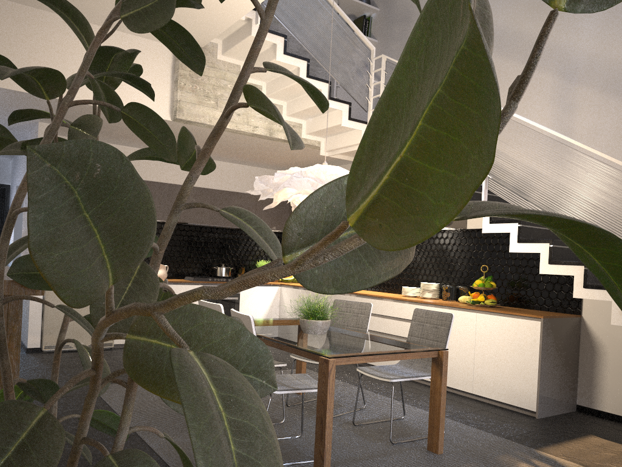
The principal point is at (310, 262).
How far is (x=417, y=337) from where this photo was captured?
4302 mm

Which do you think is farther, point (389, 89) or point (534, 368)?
point (534, 368)

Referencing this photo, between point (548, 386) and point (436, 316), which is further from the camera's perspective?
point (548, 386)

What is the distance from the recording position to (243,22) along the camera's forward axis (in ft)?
18.3

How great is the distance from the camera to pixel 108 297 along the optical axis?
523 millimetres

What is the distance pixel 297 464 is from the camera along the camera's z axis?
3.30 metres

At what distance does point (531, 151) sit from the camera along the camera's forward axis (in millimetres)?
4423

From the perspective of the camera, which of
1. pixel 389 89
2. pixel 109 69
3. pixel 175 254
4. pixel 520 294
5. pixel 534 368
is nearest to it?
pixel 389 89

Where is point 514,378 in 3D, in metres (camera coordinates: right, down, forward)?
(1.83, 1.04, 4.84)

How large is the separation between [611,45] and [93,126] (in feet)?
17.0

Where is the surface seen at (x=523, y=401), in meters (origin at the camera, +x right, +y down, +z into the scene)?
(1.88, 1.22, 4.76)

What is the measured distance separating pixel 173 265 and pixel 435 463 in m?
5.46

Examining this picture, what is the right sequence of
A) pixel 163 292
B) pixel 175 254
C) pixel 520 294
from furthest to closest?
pixel 175 254 → pixel 520 294 → pixel 163 292

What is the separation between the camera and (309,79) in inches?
226

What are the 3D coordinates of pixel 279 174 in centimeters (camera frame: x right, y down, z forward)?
(-21, -60, 365)

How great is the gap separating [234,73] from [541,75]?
10.8 feet

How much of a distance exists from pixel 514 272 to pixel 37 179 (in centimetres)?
570

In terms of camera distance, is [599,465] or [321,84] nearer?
[599,465]

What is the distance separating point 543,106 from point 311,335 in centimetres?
347

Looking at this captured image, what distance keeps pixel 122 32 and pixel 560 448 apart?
5.60 meters

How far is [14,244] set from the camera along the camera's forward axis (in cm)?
116

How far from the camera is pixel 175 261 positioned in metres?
7.96

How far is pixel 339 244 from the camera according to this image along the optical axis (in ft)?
1.47
